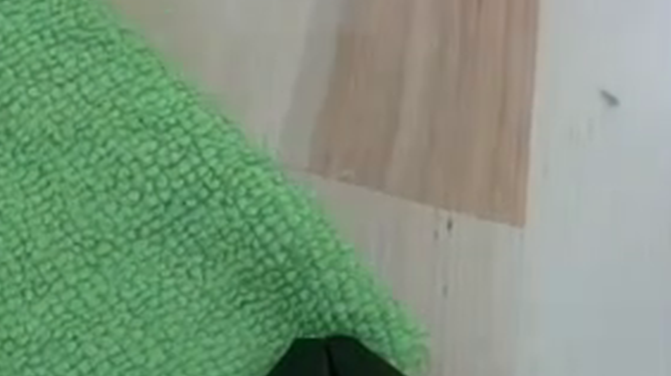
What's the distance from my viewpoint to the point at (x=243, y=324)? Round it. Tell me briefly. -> Around 4 inches.
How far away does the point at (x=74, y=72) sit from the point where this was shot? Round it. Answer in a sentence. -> I'd say 5 inches.
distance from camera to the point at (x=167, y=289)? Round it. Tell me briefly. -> 4 inches or so.
